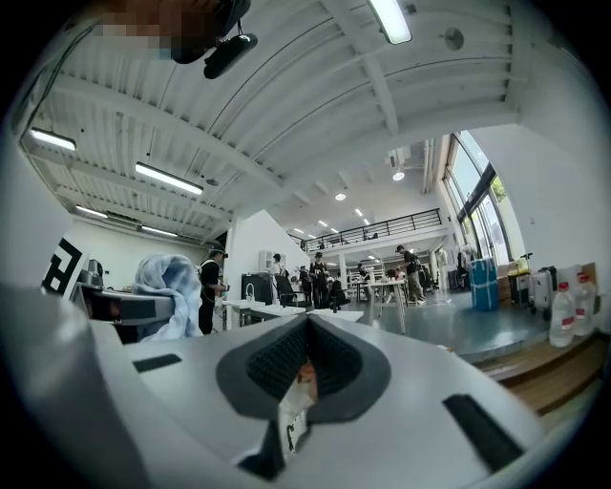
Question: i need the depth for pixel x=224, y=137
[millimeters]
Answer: Maybe 1522 millimeters.

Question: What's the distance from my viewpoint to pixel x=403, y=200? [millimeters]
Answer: Roughly 6543 millimeters from the viewpoint.

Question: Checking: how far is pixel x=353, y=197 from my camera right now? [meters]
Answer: Around 7.778 meters.

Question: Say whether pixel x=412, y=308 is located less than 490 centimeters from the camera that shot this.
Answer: yes

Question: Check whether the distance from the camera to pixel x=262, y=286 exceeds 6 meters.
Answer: no

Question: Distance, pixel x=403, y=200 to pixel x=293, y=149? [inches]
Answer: Straight line: 275.2 inches.

